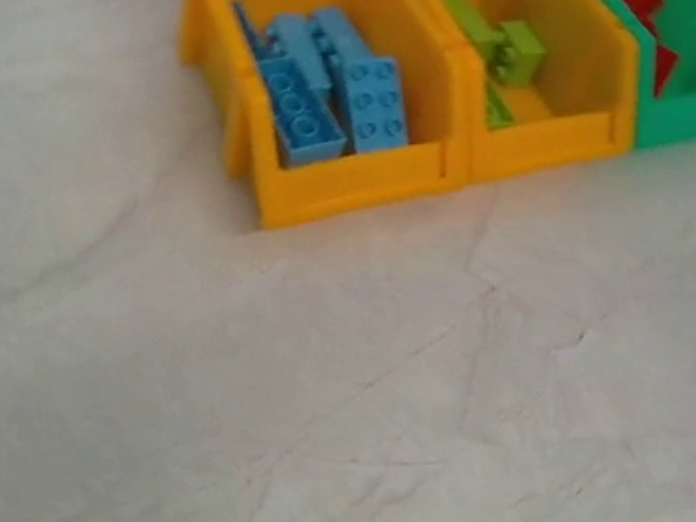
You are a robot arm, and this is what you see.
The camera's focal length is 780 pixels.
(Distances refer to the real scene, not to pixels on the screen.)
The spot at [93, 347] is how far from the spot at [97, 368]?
Approximately 1.1 cm.
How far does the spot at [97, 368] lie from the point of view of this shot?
Approximately 35.3 cm.
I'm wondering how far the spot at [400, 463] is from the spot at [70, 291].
Approximately 17.6 cm.
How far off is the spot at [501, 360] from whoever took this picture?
Approximately 40.4 cm.
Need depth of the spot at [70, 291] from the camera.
Approximately 37.0 cm.
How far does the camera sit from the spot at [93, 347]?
Approximately 35.7 cm.
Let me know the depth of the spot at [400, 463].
Approximately 36.1 cm.
